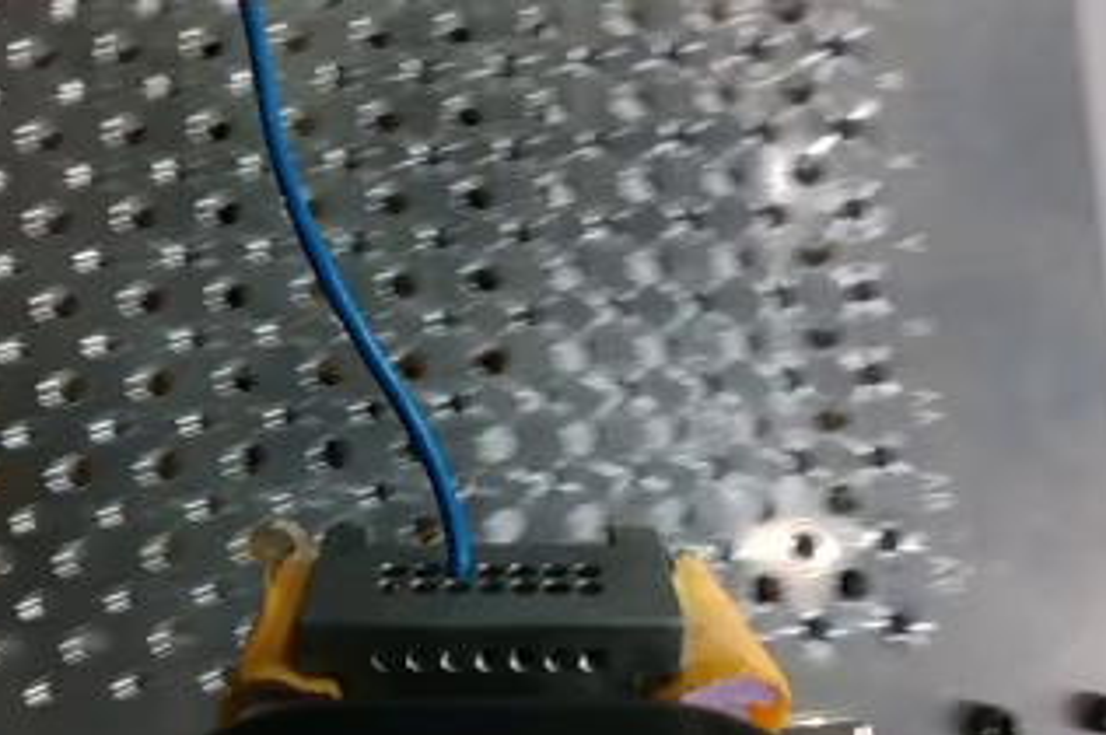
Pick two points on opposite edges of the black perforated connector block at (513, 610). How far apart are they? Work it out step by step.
Actual size ~ 3.9 cm
Edges: (302, 610), (677, 610)
Apparent size = 677 - 302 = 375 px
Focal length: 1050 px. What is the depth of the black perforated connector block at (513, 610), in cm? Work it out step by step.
Depth = focal length * actual size / apparent size = 1050 * 3.9 / 375 = 10.9 cm
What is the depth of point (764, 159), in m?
0.25
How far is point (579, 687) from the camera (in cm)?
10.9
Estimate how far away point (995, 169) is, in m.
0.26
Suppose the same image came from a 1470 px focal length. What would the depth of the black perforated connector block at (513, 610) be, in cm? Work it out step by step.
Depth = focal length * actual size / apparent size = 1470 * 3.9 / 375 = 15.3 cm
